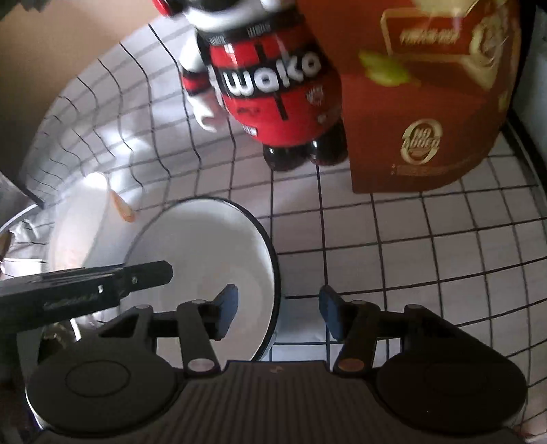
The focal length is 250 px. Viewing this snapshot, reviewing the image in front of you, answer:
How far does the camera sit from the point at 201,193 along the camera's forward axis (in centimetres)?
29.2

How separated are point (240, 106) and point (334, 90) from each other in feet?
0.234

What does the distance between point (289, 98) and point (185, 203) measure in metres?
0.112

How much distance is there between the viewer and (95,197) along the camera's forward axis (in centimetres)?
26.5

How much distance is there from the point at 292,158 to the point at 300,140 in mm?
52

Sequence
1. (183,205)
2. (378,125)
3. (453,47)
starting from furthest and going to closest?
(183,205) > (378,125) > (453,47)

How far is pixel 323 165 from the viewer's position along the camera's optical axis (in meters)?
0.253

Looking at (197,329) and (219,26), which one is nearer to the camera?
(197,329)

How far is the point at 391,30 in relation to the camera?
7.8cm

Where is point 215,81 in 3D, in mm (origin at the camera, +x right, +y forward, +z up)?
(-47, 168, 115)

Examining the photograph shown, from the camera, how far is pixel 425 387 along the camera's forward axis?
4.2cm

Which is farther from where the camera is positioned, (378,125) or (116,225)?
(116,225)

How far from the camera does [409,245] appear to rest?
0.650 feet

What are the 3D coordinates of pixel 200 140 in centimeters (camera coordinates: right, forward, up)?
(-9.2, 28.9, 11.0)

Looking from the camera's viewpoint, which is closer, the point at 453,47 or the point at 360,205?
the point at 453,47

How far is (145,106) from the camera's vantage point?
27.5 centimetres

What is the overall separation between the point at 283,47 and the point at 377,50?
63mm

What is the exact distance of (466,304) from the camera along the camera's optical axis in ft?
0.533

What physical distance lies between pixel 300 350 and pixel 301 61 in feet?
0.709

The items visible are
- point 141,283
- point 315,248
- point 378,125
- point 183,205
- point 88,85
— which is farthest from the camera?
point 88,85

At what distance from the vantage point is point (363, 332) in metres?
0.071

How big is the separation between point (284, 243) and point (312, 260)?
3.2 cm

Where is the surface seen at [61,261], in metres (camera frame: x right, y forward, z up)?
(-0.290, 0.252, -0.041)
